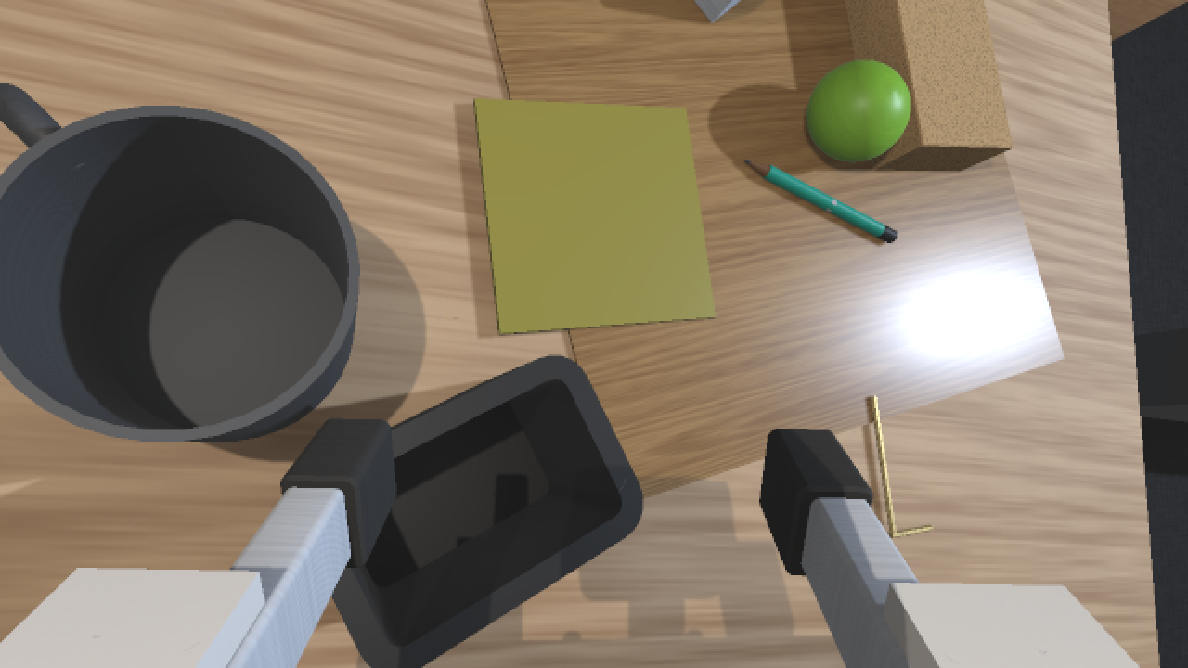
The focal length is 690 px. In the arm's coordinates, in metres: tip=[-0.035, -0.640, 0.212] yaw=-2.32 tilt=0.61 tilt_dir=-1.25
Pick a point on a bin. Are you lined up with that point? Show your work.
Bin: at (489, 511)
Going straight down, the gripper lands at: (427, 449)
Error right in the picture ≈ 0.027 m
Error up in the picture ≈ -0.025 m
Picture right, in the arm's axes = (cos(yaw), sin(yaw)) = (cos(-2.32), sin(-2.32)) = (-0.681, -0.732)
Picture up, in the arm's axes = (-sin(yaw), cos(yaw)) = (0.732, -0.681)
Move = error right × picture right + error up × picture up = 0.027 × (-0.681, -0.732) + (-0.025) × (0.732, -0.681) = (-0.037, -0.003) m
Goal = tip + move = (-0.035, -0.640) + (-0.037, -0.003) = (-0.072, -0.643) m
Length of the move = √((-0.037)² + (-0.003)²) = 0.037 m
Lined up (within 0.02 m)? 0.037 ≥ 0.02, so no
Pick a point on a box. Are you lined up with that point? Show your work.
Box: at (936, 80)
Going straight down, the gripper lands at: (427, 449)
Error right in the picture ≈ 0.253 m
Error up in the picture ≈ 0.202 m
Picture right, in the arm's axes = (cos(yaw), sin(yaw)) = (cos(-2.32), sin(-2.32)) = (-0.681, -0.732)
Picture up, in the arm's axes = (-sin(yaw), cos(yaw)) = (0.732, -0.681)
Move = error right × picture right + error up × picture up = 0.253 × (-0.681, -0.732) + 0.202 × (0.732, -0.681) = (-0.024, -0.323) m
Goal = tip + move = (-0.035, -0.640) + (-0.024, -0.323) = (-0.059, -0.963) m
Length of the move = √((-0.024)² + (-0.323)²) = 0.324 m
Lined up (within 0.02 m)? 0.324 ≥ 0.02, so no
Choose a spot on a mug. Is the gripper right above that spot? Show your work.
Mug: at (169, 273)
Going straight down, the gripper lands at: (427, 449)
Error right in the picture ≈ -0.101 m
Error up in the picture ≈ 0.065 m
Picture right, in the arm's axes = (cos(yaw), sin(yaw)) = (cos(-2.32), sin(-2.32)) = (-0.681, -0.732)
Picture up, in the arm's axes = (-sin(yaw), cos(yaw)) = (0.732, -0.681)
Move = error right × picture right + error up × picture up = -0.101 × (-0.681, -0.732) + 0.065 × (0.732, -0.681) = (0.116, 0.030) m
Goal = tip + move = (-0.035, -0.640) + (0.116, 0.030) = (0.081, -0.610) m
Length of the move = √(0.116² + 0.030²) = 0.120 m
Lined up (within 0.02 m)? 0.120 ≥ 0.02, so no
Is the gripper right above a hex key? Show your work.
Hex key: at (886, 479)
Going straight down, the gripper lands at: (427, 449)
Error right in the picture ≈ 0.238 m
Error up in the picture ≈ -0.011 m
Picture right, in the arm's axes = (cos(yaw), sin(yaw)) = (cos(-2.32), sin(-2.32)) = (-0.681, -0.732)
Picture up, in the arm's axes = (-sin(yaw), cos(yaw)) = (0.732, -0.681)
Move = error right × picture right + error up × picture up = 0.238 × (-0.681, -0.732) + (-0.011) × (0.732, -0.681) = (-0.170, -0.167) m
Goal = tip + move = (-0.035, -0.640) + (-0.170, -0.167) = (-0.205, -0.807) m
Length of the move = √((-0.170)² + (-0.167)²) = 0.238 m
Lined up (within 0.02 m)? 0.238 ≥ 0.02, so no
